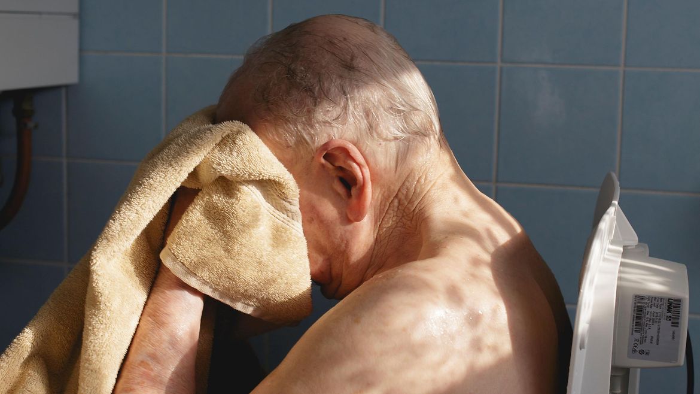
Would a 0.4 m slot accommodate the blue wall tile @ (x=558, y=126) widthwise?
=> Yes
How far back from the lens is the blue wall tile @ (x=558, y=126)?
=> That's 132.4 cm.
